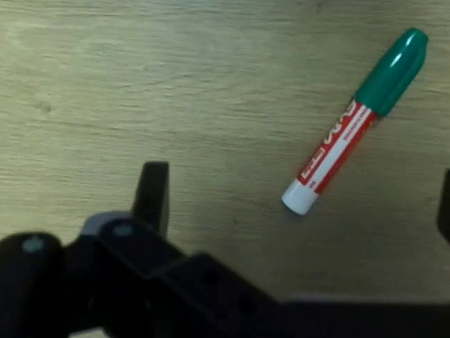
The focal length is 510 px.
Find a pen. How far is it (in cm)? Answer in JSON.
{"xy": [397, 68], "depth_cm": 28.5}
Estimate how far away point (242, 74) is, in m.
0.306
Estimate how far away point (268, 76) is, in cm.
30.5
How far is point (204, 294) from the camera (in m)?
0.088
